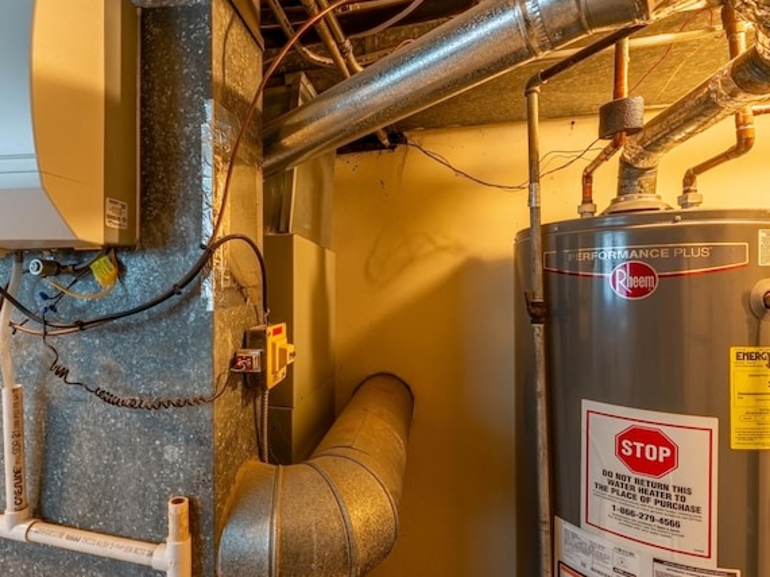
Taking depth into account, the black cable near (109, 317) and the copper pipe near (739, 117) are 114.9 centimeters apart.
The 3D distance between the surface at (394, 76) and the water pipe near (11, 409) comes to 73.0 centimeters.
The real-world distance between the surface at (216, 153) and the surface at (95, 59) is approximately 17.4 centimeters.
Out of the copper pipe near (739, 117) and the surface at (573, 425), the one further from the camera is the copper pipe near (739, 117).
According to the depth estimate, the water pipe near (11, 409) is 69.2 centimeters from the camera.
